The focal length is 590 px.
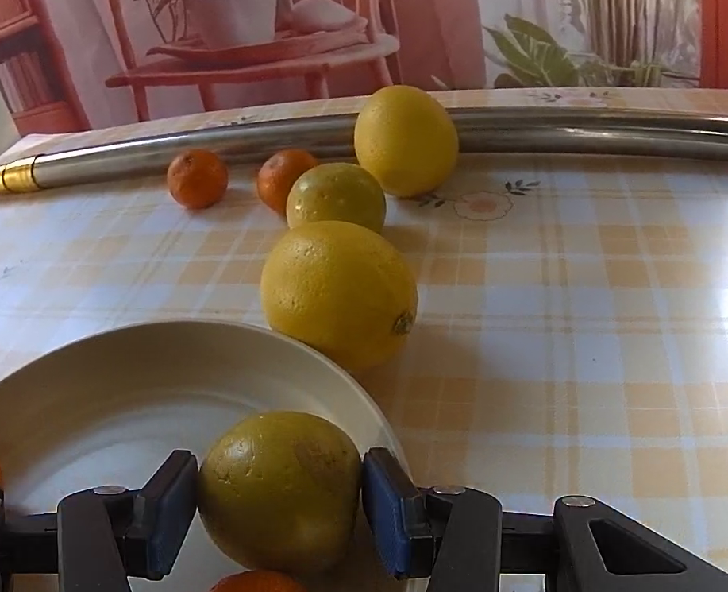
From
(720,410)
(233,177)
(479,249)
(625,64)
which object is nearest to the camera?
(720,410)

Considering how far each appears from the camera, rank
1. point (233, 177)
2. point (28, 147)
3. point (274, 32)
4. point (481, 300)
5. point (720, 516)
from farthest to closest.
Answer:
point (274, 32) → point (28, 147) → point (233, 177) → point (481, 300) → point (720, 516)

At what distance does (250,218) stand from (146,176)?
128mm

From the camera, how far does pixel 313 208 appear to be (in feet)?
0.89

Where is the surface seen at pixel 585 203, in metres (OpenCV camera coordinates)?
(0.118, -0.049, 0.297)

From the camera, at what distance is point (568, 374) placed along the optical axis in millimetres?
212

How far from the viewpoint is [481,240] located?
28.5 cm

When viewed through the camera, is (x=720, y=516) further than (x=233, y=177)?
No

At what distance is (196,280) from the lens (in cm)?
29.6

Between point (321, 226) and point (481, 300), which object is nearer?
point (321, 226)

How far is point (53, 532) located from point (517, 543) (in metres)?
0.07

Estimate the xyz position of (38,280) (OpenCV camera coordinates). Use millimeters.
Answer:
(-198, -11, 326)

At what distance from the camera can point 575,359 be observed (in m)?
0.22

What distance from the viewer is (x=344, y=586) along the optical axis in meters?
0.13

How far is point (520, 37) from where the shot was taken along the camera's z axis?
0.67 meters

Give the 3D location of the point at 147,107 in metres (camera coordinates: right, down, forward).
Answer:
(-0.335, -0.303, 0.867)

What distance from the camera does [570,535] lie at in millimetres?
80

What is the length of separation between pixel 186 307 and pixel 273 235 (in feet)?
0.21

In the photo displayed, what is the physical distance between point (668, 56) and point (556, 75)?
0.489 feet

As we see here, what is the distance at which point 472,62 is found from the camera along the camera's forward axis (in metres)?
0.72

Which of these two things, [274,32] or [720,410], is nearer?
[720,410]

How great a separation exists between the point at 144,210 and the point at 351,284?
22.3cm

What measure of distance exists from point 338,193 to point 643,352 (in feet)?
0.49
